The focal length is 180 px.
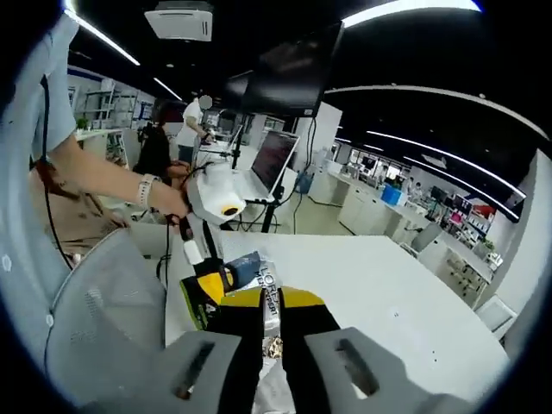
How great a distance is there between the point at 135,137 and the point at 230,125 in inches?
127.70

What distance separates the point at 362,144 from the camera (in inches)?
192.21

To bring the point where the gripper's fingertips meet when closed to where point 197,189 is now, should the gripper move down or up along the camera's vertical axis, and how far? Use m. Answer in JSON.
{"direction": "up", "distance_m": 0.079}

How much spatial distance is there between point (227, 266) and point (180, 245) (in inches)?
12.36

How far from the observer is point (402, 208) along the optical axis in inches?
93.21

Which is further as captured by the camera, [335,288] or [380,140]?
[380,140]

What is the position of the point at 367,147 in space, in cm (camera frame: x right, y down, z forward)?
(290.1, -180.1, 484.2)

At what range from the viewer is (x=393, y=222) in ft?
7.745

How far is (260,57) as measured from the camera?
719 mm

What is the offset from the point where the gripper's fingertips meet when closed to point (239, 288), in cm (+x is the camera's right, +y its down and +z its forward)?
(-5.7, 5.5, 9.7)

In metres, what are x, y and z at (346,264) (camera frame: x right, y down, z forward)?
(0.269, 0.213, 0.609)

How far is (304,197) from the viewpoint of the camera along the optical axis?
12.460 feet

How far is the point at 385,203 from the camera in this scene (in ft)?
7.419

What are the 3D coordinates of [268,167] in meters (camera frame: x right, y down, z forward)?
(-0.019, -0.156, 0.720)

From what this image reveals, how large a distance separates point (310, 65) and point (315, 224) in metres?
2.427

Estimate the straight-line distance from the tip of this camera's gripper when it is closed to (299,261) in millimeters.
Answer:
459

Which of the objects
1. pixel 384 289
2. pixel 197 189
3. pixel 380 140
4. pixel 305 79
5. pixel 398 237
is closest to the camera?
pixel 197 189

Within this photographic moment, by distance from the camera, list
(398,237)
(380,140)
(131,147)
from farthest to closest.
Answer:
(380,140)
(398,237)
(131,147)

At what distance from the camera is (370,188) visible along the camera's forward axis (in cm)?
316.4

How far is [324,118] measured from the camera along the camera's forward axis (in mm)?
3913

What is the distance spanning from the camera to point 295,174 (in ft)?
6.968

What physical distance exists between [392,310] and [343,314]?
7.65 inches

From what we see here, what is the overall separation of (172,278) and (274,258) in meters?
0.311

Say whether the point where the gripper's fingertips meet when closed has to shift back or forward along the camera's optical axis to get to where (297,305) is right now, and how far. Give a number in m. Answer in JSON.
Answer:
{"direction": "back", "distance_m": 0.050}

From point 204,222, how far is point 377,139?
5.797 m

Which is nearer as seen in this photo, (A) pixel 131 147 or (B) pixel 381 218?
(A) pixel 131 147

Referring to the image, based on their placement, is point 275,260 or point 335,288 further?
point 275,260
